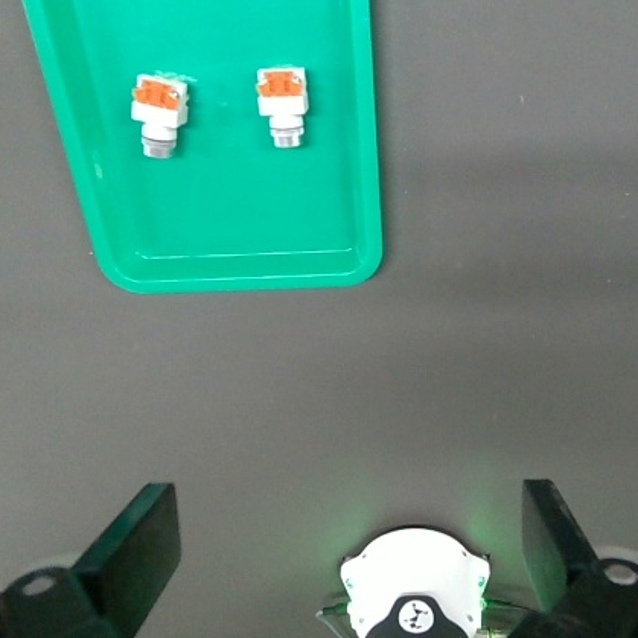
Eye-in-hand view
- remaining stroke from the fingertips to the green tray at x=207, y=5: 33.2 centimetres
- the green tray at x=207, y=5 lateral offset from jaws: left by 13.7 centimetres
